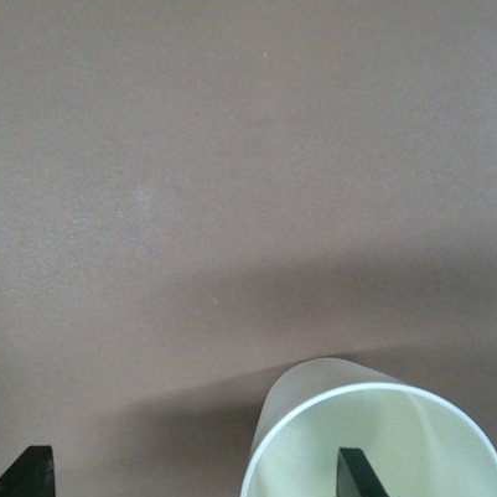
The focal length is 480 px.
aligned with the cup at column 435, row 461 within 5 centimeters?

no

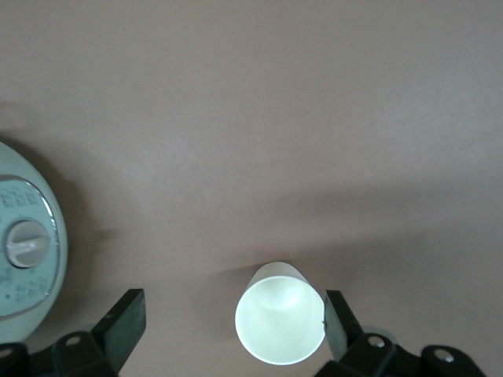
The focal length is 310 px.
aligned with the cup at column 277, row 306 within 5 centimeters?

no

